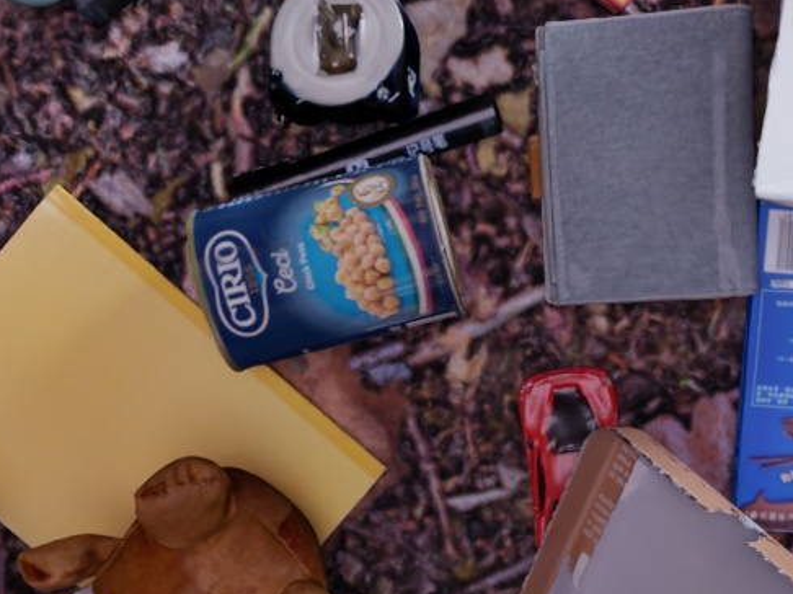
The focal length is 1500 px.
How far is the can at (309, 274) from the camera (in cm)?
67.8
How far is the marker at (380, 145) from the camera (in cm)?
70.0
